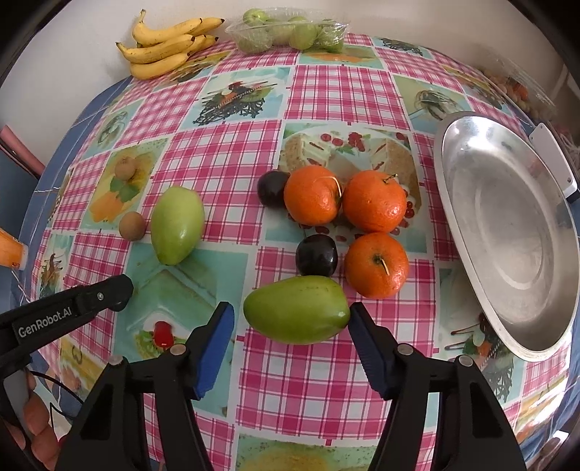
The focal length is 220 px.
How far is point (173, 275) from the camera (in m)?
0.145
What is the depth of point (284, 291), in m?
0.104
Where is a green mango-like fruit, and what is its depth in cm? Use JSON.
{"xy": [178, 216], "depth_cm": 12.3}
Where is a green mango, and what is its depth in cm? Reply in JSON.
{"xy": [299, 309], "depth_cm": 9.8}
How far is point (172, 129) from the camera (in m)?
0.201
